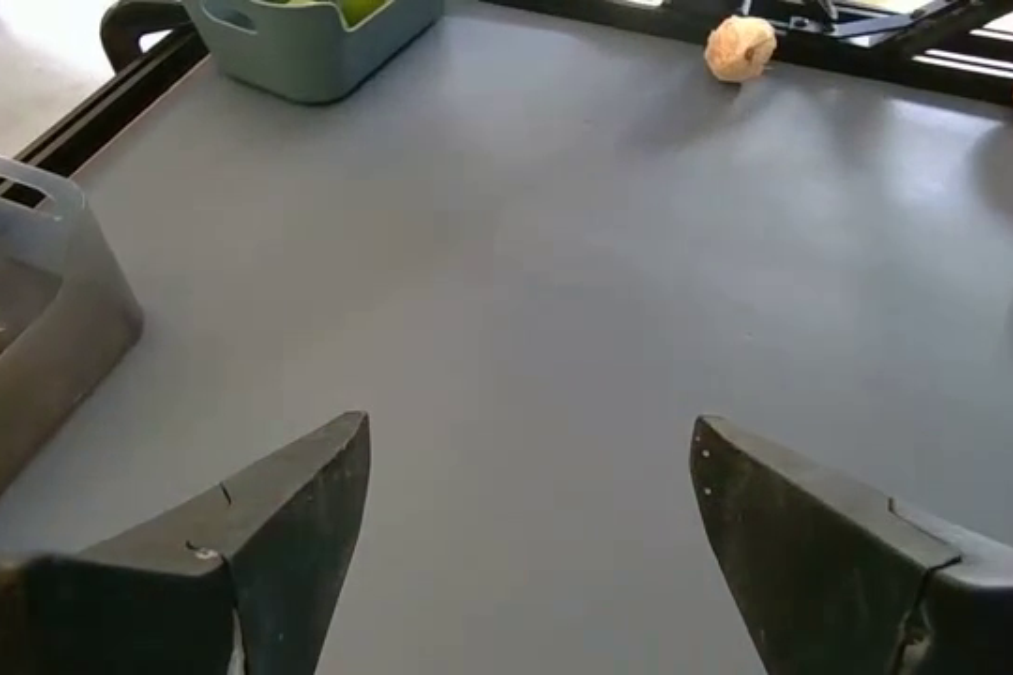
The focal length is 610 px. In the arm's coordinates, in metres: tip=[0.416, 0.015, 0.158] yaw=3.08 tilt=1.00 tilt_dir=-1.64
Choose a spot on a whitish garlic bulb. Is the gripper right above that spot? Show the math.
Whitish garlic bulb: pixel (740, 45)
Going straight down, the gripper lands at: (491, 641)
Gap right in the picture ≈ 0.182 m
Gap up in the picture ≈ 0.370 m
Picture right, in the arm's axes = (cos(yaw), sin(yaw)) = (cos(3.08), sin(3.08)) = (-0.998, 0.062)
Picture up, in the arm's axes = (-sin(yaw), cos(yaw)) = (-0.062, -0.998)
Move = gap right × picture right + gap up × picture up = 0.182 × (-0.998, 0.062) + 0.370 × (-0.062, -0.998) = (-0.205, -0.358) m
New position = tip + move = (0.416, 0.015) + (-0.205, -0.358) = (0.211, -0.343) m
Length of the move = √((-0.205)² + (-0.358)²) = 0.413 m
Lined up (within 0.02 m)? 0.413 ≥ 0.02, so no
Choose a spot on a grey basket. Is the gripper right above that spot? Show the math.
Grey basket: pixel (286, 47)
Going straight down, the gripper lands at: (491, 641)
Gap right in the picture ≈ -0.127 m
Gap up in the picture ≈ 0.341 m
Picture right, in the arm's axes = (cos(yaw), sin(yaw)) = (cos(3.08), sin(3.08)) = (-0.998, 0.062)
Picture up, in the arm's axes = (-sin(yaw), cos(yaw)) = (-0.062, -0.998)
Move = gap right × picture right + gap up × picture up = -0.127 × (-0.998, 0.062) + 0.341 × (-0.062, -0.998) = (0.106, -0.348) m
New position = tip + move = (0.416, 0.015) + (0.106, -0.348) = (0.522, -0.333) m
Length of the move = √(0.106² + (-0.348)²) = 0.364 m
Lined up (within 0.02 m)? 0.364 ≥ 0.02, so no
